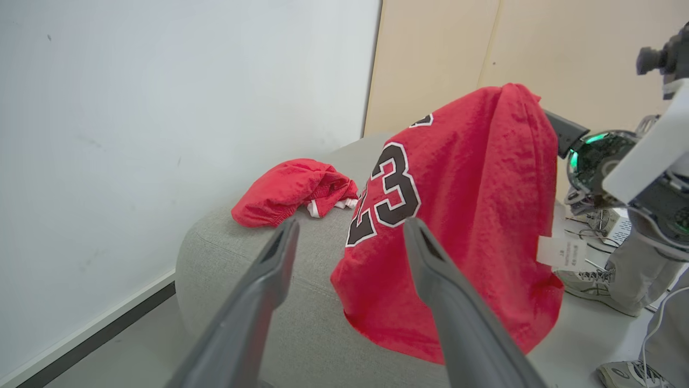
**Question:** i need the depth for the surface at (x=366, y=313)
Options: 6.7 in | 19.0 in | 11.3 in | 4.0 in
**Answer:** 11.3 in

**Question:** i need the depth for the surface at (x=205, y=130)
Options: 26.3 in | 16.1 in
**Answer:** 26.3 in

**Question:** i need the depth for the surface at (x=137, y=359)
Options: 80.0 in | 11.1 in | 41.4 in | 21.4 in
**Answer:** 21.4 in

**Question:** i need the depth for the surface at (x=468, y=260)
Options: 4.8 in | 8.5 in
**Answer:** 8.5 in

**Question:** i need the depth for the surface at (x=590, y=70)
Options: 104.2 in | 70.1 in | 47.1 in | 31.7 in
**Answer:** 47.1 in

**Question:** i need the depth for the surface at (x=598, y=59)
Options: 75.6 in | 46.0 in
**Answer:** 46.0 in

